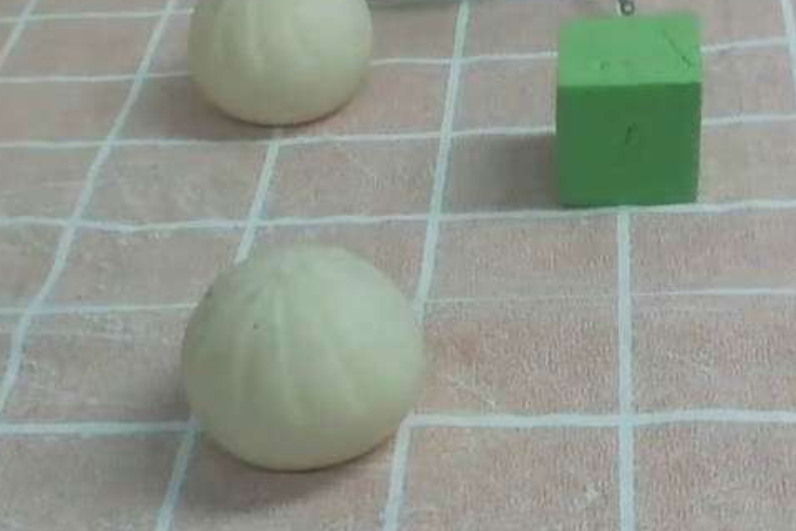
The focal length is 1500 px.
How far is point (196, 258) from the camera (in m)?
0.402
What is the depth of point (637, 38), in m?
0.390
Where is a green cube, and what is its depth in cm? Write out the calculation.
Location: (627, 57)
Endpoints: (629, 15), (629, 204)
Size in the image = 204 − 15 = 189 px
Real size ≈ 4.9 cm
Distance from the camera = focal length × real size / size in the image = 1500 × 4.9 / 189 = 38.9 cm
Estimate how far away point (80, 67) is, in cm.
48.7
